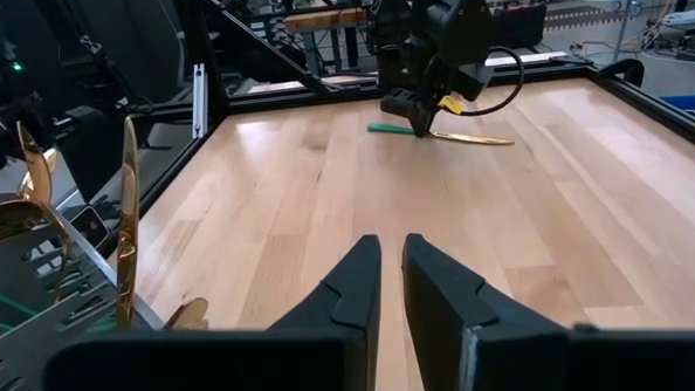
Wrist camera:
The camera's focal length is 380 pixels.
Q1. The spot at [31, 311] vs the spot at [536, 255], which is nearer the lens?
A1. the spot at [31, 311]

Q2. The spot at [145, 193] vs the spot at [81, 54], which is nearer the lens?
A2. the spot at [145, 193]

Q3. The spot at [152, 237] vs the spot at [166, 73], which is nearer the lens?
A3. the spot at [152, 237]

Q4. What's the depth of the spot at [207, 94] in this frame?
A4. roughly 75.5 cm

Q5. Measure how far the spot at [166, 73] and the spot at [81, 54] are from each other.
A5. roughly 274.8 cm

